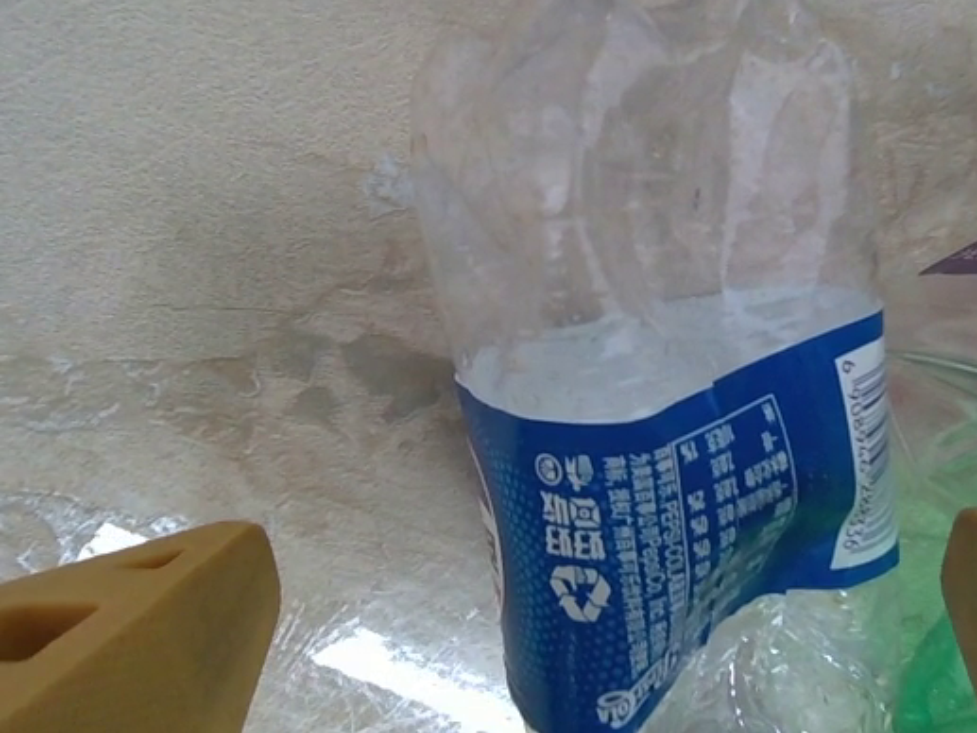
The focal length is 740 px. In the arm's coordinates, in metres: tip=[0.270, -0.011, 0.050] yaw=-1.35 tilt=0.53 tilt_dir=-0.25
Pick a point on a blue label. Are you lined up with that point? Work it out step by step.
Blue label: pixel (635, 529)
Going straight down, the gripper lands at: (603, 547)
Error right in the image ≈ -0.001 m
Error up in the image ≈ 0.006 m
Image right, in the arm's axes = (cos(yaw), sin(yaw)) = (cos(-1.35), sin(-1.35)) = (0.219, -0.976)
Image up, in the arm's axes = (-sin(yaw), cos(yaw)) = (0.976, 0.219)
Move = error right × image right + error up × image up = -0.001 × (0.219, -0.976) + 0.006 × (0.976, 0.219) = (0.006, 0.002) m
Goal = tip + move = (0.270, -0.011) + (0.006, 0.002) = (0.276, -0.009) m
Distance to move = √(0.006² + 0.002²) = 0.006 m
Lined up (within 0.02 m)? 0.006 < 0.02, so yes
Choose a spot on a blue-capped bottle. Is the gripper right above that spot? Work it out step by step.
Blue-capped bottle: pixel (720, 613)
Going straight down, the gripper lands at: (603, 547)
Error right in the image ≈ 0.015 m
Error up in the image ≈ -0.010 m
Image right, in the arm's axes = (cos(yaw), sin(yaw)) = (cos(-1.35), sin(-1.35)) = (0.219, -0.976)
Image up, in the arm's axes = (-sin(yaw), cos(yaw)) = (0.976, 0.219)
Move = error right × image right + error up × image up = 0.015 × (0.219, -0.976) + (-0.010) × (0.976, 0.219) = (-0.006, -0.017) m
Goal = tip + move = (0.270, -0.011) + (-0.006, -0.017) = (0.264, -0.028) m
Distance to move = √((-0.006)² + (-0.017)²) = 0.018 m
Lined up (within 0.02 m)? 0.018 < 0.02, so yes
